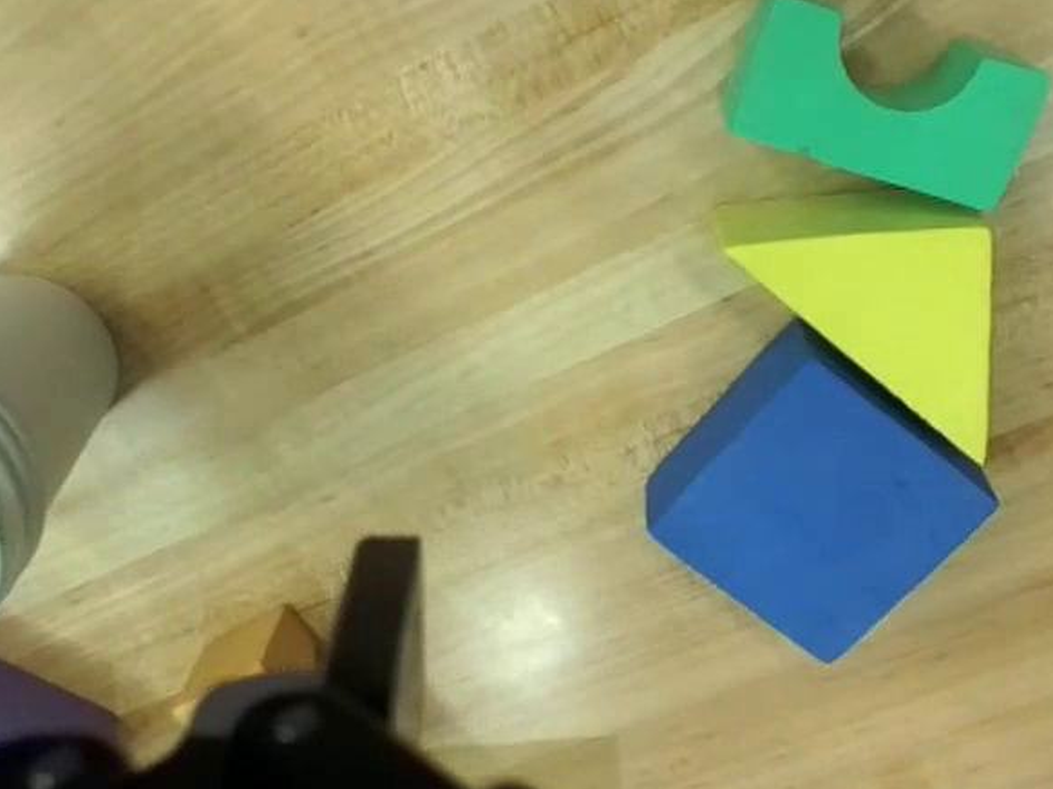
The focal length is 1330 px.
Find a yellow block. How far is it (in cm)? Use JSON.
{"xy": [903, 304], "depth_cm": 36.4}
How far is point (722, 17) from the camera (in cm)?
37.1
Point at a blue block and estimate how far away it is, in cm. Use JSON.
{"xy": [824, 503], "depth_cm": 39.3}
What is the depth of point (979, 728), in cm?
47.0
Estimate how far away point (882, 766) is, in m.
0.48
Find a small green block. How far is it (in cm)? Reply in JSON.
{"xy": [878, 143], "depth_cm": 34.7}
